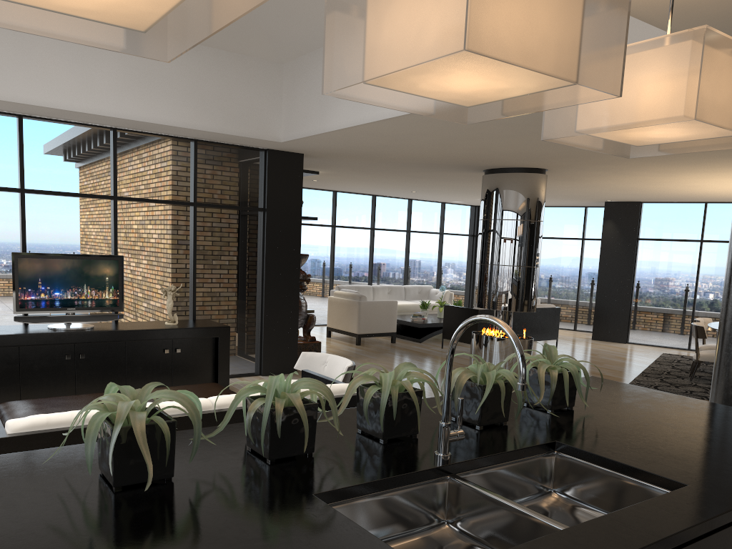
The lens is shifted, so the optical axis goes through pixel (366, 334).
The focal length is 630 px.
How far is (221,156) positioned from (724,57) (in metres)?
6.16

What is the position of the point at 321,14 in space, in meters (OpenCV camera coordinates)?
(-0.39, -2.82, 5.55)

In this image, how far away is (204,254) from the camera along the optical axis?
23.9 ft

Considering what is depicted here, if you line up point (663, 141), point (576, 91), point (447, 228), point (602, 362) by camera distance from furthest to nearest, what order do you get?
point (447, 228) > point (602, 362) > point (663, 141) > point (576, 91)

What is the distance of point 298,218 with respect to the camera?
7.79 metres

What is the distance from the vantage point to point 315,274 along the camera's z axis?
41.9 feet

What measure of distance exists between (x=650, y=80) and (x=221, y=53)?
5.50 meters

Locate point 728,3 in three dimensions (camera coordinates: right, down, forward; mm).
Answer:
(1538, -1406, 2680)

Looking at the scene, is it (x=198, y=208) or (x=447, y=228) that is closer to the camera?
(x=198, y=208)

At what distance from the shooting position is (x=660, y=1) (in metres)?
2.69

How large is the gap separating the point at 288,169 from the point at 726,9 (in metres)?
5.52

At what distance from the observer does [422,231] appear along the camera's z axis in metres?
14.2

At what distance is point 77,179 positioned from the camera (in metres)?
6.39

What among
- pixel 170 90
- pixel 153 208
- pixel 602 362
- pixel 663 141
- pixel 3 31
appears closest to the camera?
pixel 663 141

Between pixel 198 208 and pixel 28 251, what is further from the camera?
pixel 198 208

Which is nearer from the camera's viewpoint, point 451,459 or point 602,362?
point 451,459

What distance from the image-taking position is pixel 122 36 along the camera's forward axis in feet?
4.55

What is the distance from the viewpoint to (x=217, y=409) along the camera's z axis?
11.0 ft

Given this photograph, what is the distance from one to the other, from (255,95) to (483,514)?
6.06 metres

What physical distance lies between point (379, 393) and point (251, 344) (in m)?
6.07

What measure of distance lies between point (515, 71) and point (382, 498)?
1088 millimetres

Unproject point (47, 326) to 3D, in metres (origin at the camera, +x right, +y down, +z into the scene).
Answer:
(-3.04, -0.08, 6.01)

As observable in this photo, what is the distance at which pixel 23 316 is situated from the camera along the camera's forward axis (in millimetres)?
5840
